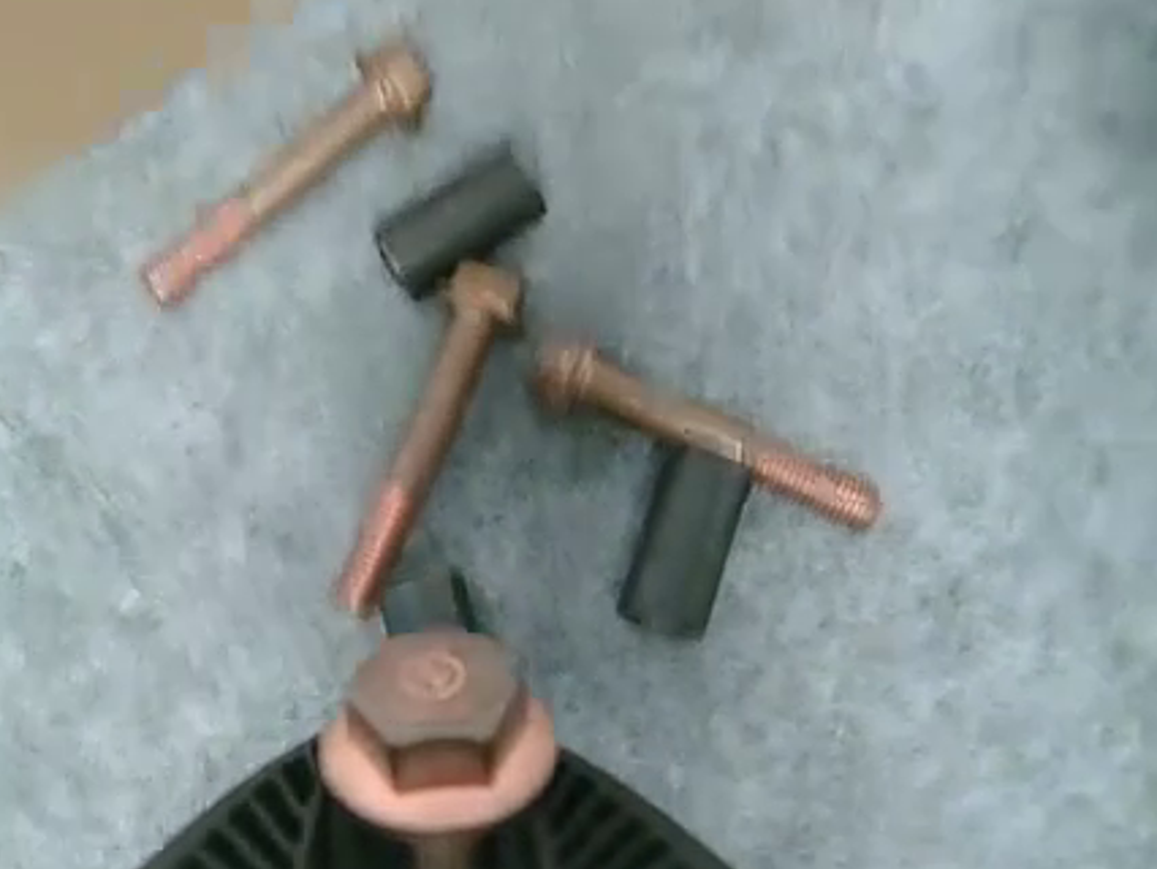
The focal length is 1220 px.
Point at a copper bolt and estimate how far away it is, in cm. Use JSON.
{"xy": [392, 96], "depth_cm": 26.1}
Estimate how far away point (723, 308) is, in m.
0.263
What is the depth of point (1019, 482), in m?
0.254
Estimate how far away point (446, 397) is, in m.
0.253
